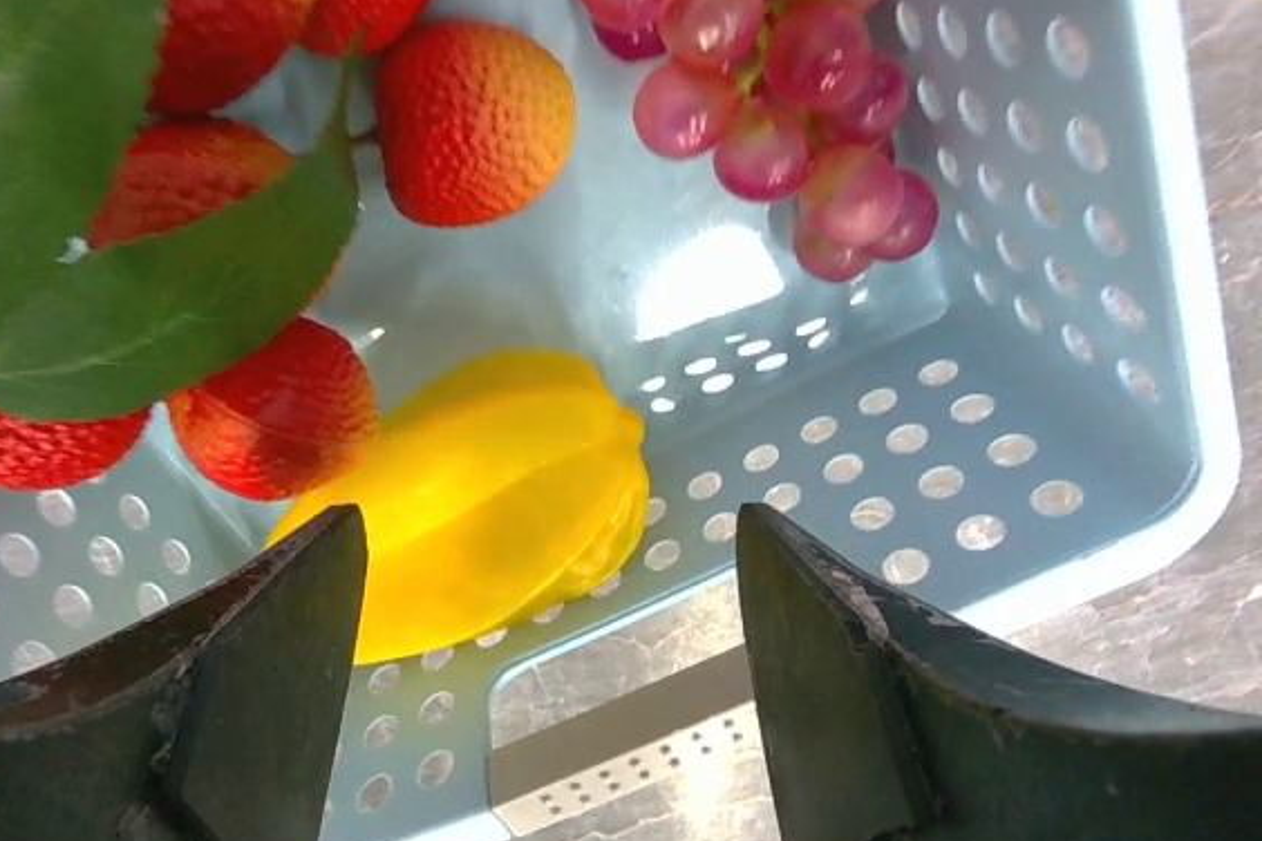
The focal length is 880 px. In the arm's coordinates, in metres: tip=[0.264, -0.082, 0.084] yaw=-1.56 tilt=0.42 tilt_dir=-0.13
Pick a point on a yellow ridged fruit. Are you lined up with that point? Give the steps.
Yellow ridged fruit: pixel (497, 490)
Going straight down, the gripper lands at: (536, 426)
Offset right in the picture ≈ -0.009 m
Offset up in the picture ≈ -0.013 m
Picture right, in the arm's axes = (cos(yaw), sin(yaw)) = (cos(-1.56), sin(-1.56)) = (0.011, -1.000)
Picture up, in the arm's axes = (-sin(yaw), cos(yaw)) = (1.000, 0.011)
Move = offset right · picture right + offset up · picture up = -0.009 · (0.011, -1.000) + (-0.013) · (1.000, 0.011) = (-0.013, 0.009) m
Goal = tip + move = (0.264, -0.082) + (-0.013, 0.009) = (0.251, -0.073) m
Length of the move = √((-0.013)² + 0.009²) = 0.016 m
Lined up (within 0.02 m)? 0.016 < 0.02, so yes
